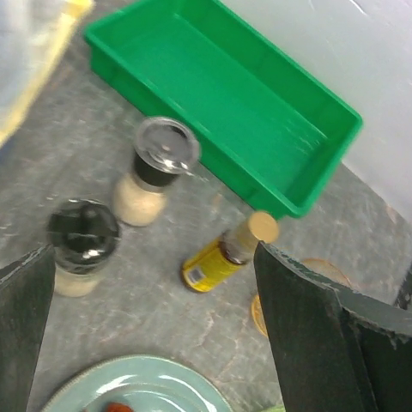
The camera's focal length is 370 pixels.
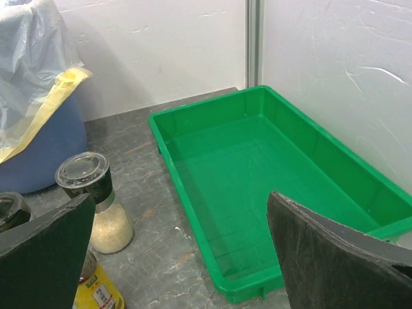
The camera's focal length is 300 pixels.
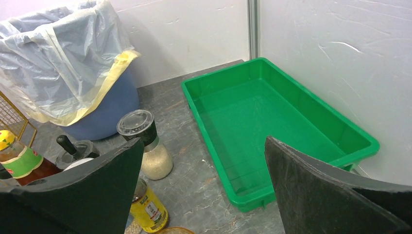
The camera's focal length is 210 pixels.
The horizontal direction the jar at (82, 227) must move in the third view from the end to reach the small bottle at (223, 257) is right.
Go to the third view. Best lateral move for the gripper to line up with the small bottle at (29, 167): left.
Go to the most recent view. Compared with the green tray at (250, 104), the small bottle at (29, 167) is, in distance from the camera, closer.
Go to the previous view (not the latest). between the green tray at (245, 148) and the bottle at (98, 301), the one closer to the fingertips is the bottle.
